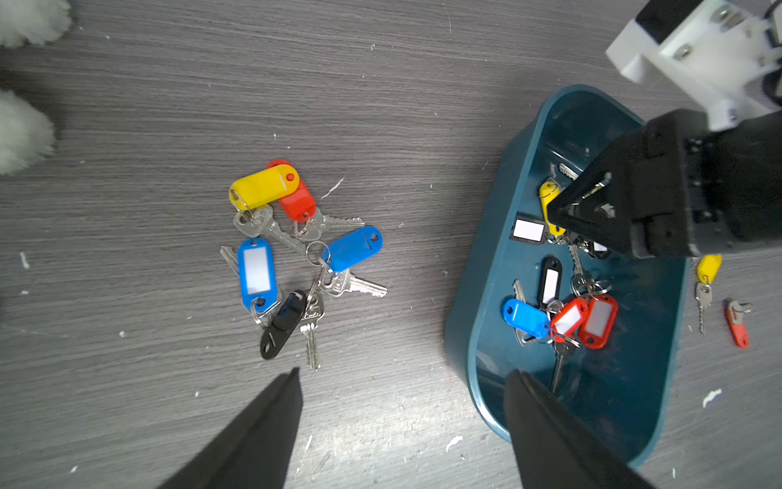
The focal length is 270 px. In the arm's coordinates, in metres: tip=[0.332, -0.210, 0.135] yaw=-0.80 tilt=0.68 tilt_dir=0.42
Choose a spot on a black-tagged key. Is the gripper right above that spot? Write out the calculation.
Black-tagged key: at (286, 320)
Spot straight below the gripper: (354, 332)
Gap right in the picture ≈ -0.048 m
Gap up in the picture ≈ 0.012 m
Picture right, in the arm's axes = (cos(yaw), sin(yaw)) = (cos(-0.80), sin(-0.80)) = (0.697, -0.717)
Picture up, in the arm's axes = (-sin(yaw), cos(yaw)) = (0.717, 0.697)
Move = gap right · picture right + gap up · picture up = -0.048 · (0.697, -0.717) + 0.012 · (0.717, 0.697) = (-0.025, 0.043) m
New position = tip + move = (0.332, -0.210) + (-0.025, 0.043) = (0.307, -0.167) m
Distance to move = √((-0.025)² + 0.043²) = 0.050 m
Lined up (within 0.02 m)? 0.050 ≥ 0.02, so no
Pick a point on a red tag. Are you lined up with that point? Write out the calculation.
Red tag: at (604, 308)
Spot straight below the gripper: (354, 332)
Gap right in the picture ≈ 0.225 m
Gap up in the picture ≈ 0.013 m
Picture right, in the arm's axes = (cos(yaw), sin(yaw)) = (cos(-0.80), sin(-0.80)) = (0.697, -0.717)
Picture up, in the arm's axes = (-sin(yaw), cos(yaw)) = (0.717, 0.697)
Move = gap right · picture right + gap up · picture up = 0.225 · (0.697, -0.717) + 0.013 · (0.717, 0.697) = (0.166, -0.152) m
New position = tip + move = (0.332, -0.210) + (0.166, -0.152) = (0.498, -0.362) m
Distance to move = √(0.166² + (-0.152)²) = 0.225 m
Lined up (within 0.02 m)? 0.225 ≥ 0.02, so no
